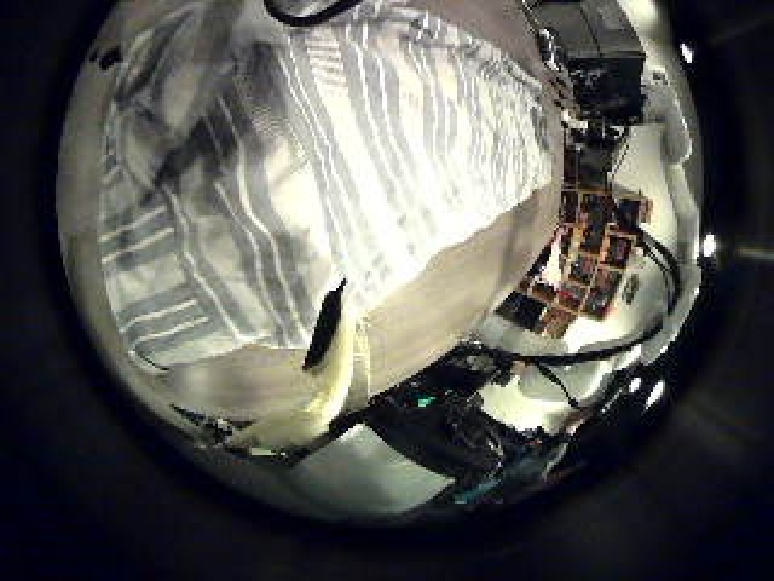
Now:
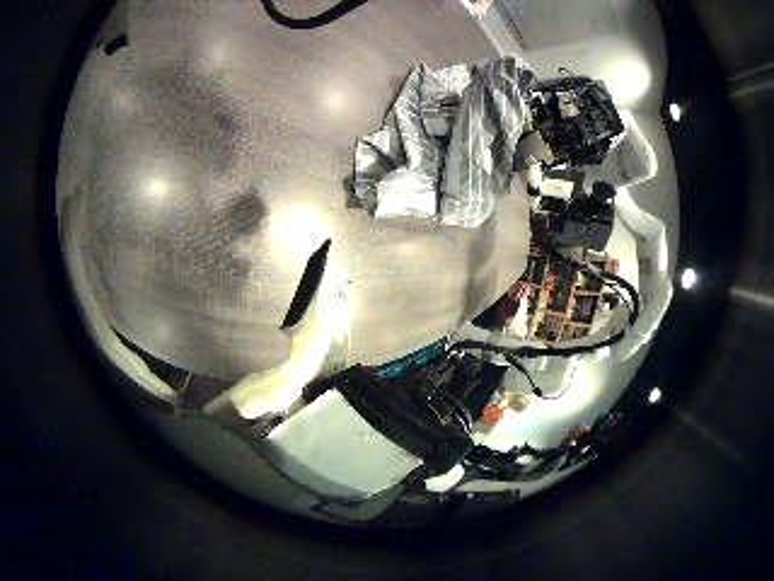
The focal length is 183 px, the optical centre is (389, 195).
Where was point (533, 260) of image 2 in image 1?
[564, 195]
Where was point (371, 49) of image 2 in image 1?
out of view
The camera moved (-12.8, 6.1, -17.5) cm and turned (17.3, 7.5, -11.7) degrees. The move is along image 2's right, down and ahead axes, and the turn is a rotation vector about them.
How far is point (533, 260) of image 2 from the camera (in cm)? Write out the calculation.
Same point in image 1: (564, 195)
Lens distortion: too large to triangulate
Estimated depth ≈ 186.6 cm
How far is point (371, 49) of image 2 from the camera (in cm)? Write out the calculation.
Same point in image 1: out of view, so can't triangulate
Estimated depth ≈ 23.3 cm
